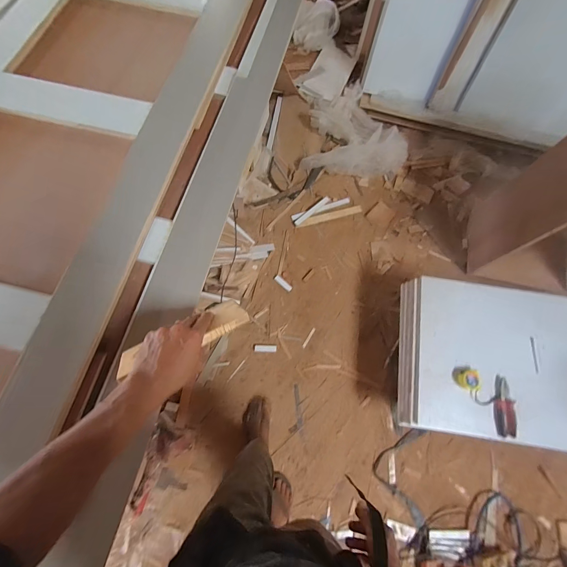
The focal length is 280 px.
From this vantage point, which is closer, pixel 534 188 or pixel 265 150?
pixel 534 188

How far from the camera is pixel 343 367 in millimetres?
1306

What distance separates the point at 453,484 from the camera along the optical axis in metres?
1.167

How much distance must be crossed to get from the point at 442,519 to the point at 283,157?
6.033 ft

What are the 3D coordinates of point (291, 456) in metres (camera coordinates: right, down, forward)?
(0.032, 0.719, 1.182)

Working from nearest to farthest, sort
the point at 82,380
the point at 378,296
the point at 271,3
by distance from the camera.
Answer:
the point at 82,380 < the point at 271,3 < the point at 378,296

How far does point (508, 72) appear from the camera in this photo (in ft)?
4.902

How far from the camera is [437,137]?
176.0 cm

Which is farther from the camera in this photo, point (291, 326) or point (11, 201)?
point (291, 326)

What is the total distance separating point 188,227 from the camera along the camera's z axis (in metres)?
0.611

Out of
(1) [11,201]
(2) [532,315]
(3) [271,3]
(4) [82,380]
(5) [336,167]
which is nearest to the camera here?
(4) [82,380]

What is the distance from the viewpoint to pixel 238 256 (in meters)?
1.397

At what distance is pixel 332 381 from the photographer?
4.217 ft

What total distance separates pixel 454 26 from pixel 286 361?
6.189 feet

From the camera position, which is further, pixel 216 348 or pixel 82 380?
pixel 216 348

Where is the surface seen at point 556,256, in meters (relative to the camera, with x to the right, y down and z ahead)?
(1.416, -0.138, 1.478)

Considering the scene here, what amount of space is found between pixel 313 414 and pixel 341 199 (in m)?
1.098

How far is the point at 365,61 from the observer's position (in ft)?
5.662

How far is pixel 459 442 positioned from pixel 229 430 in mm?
965

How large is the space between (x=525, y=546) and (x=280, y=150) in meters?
2.097

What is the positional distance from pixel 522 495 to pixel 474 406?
55.9cm

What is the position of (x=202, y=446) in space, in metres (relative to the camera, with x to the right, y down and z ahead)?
(-0.333, 0.673, 1.173)

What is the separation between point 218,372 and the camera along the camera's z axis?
127.5cm
